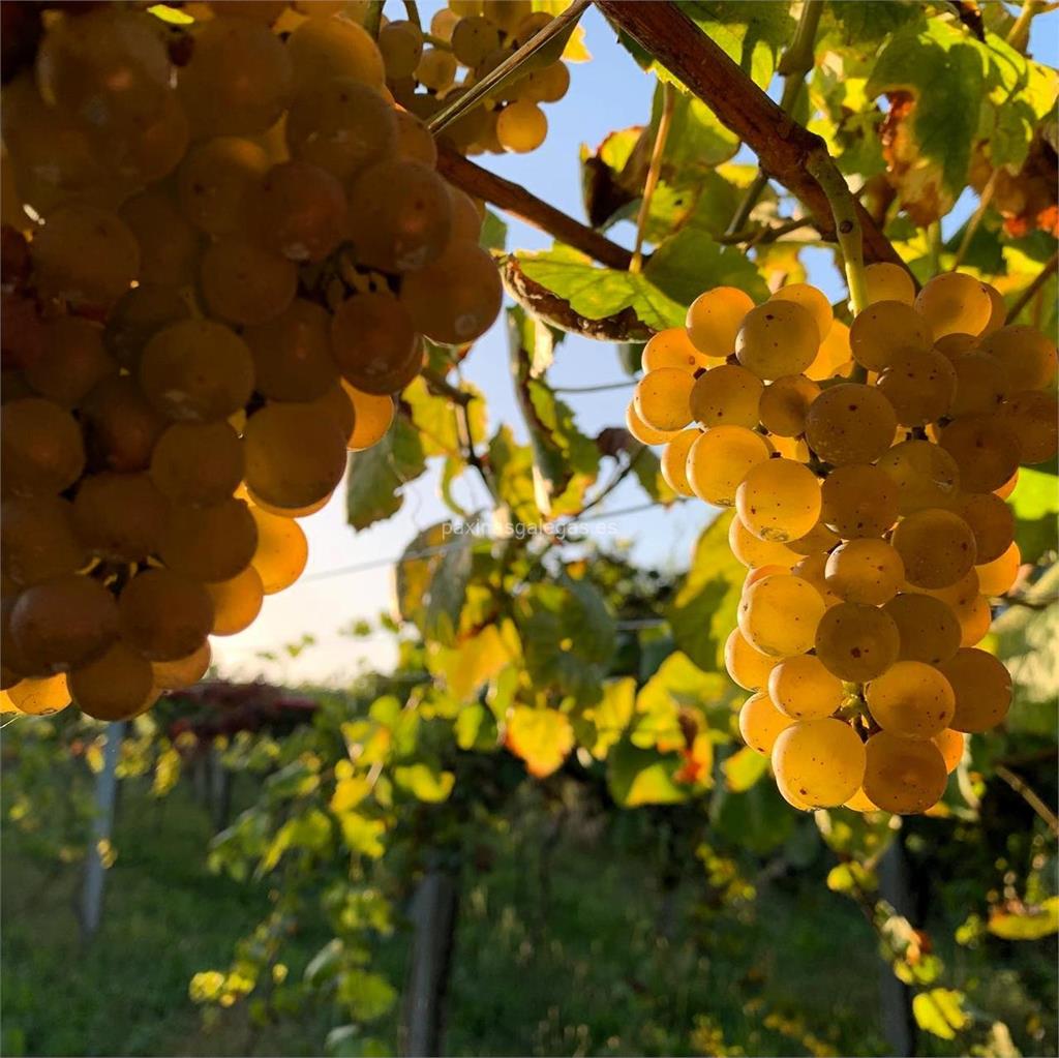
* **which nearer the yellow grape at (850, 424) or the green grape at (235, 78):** the green grape
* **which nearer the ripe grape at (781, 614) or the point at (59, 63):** the point at (59, 63)
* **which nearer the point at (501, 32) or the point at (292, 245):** the point at (292, 245)
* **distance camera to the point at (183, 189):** 7.5in
